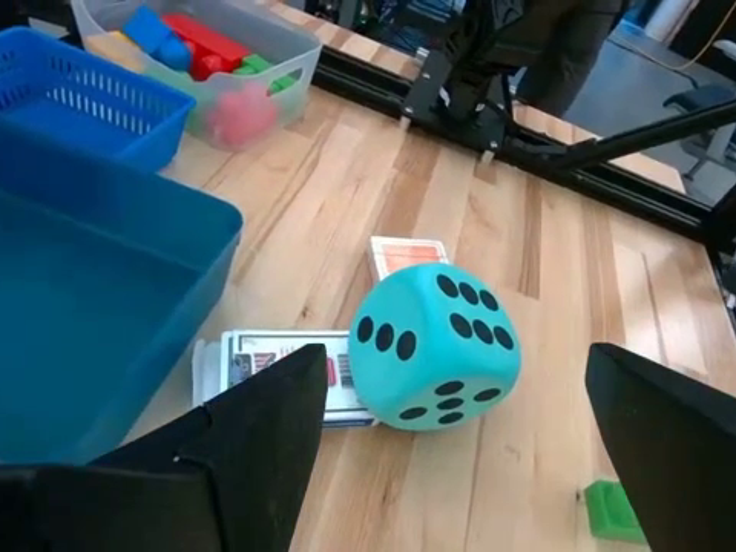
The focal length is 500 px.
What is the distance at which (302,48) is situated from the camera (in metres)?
0.518

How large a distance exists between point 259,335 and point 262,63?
0.331 metres

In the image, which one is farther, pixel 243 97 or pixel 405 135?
pixel 405 135

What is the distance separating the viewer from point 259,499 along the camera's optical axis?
2.86 inches

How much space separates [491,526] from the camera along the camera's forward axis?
30.0 cm

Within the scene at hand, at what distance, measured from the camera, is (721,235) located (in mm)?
578

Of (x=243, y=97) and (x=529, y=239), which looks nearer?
(x=243, y=97)

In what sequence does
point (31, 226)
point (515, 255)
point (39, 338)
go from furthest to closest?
point (515, 255), point (31, 226), point (39, 338)

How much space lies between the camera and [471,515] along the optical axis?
0.301 metres

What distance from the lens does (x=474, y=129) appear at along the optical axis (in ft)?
1.905

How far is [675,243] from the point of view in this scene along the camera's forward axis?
22.75 inches

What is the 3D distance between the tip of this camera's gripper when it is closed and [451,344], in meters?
0.161

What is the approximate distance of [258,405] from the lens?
0.076 m

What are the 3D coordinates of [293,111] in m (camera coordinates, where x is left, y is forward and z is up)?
(0.075, 0.524, 0.170)

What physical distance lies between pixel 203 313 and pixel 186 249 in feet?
0.203

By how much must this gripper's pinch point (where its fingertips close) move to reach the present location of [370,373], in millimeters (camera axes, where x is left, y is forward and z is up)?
(20, 192, -39)

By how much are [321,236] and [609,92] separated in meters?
3.088

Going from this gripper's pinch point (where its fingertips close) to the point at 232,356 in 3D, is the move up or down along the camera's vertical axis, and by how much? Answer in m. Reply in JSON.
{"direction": "down", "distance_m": 0.030}

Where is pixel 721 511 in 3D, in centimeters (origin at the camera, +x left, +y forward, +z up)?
(-4.8, 6.2, -3.2)

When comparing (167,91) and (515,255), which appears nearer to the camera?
(167,91)

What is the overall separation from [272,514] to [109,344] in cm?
28.7

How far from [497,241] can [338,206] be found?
0.162 m

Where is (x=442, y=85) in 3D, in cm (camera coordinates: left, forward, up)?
(-9.1, 59.9, 23.2)

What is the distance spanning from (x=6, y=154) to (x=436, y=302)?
0.309 m

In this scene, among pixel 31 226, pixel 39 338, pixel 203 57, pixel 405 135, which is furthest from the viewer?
pixel 405 135

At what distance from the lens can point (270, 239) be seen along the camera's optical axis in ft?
1.373

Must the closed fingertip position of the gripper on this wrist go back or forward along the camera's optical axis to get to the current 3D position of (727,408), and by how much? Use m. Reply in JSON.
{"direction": "back", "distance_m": 0.040}
